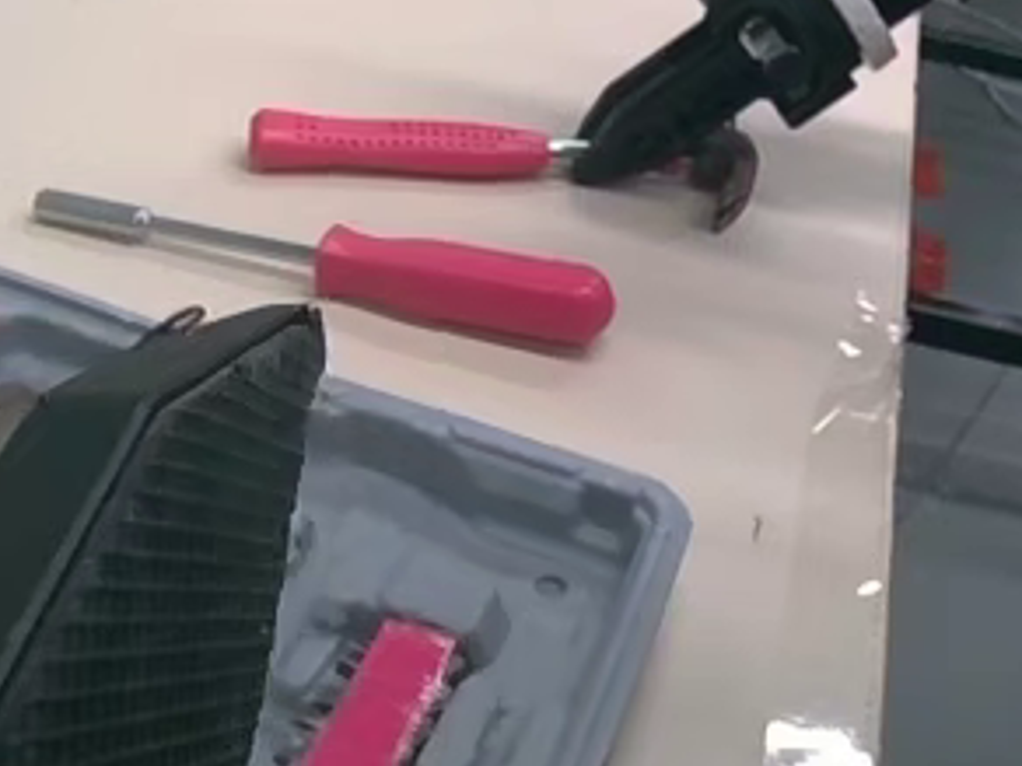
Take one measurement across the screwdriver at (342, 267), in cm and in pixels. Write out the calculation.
Physical size ≈ 17.4 cm
Endpoints: (34, 216), (614, 312)
Size in pixels = √((614 - 34)² + (312 - 216)²) = 588 px
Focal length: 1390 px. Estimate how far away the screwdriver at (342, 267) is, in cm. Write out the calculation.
Depth = focal length × physical size / size in pixels = 1390 × 17.4 / 588 = 41.1 cm
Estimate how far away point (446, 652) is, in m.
0.270
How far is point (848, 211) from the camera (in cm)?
49.8
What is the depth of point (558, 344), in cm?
40.3
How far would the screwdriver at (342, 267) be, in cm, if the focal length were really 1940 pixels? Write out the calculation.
Depth = focal length × physical size / size in pixels = 1940 × 17.4 / 588 = 57.4 cm
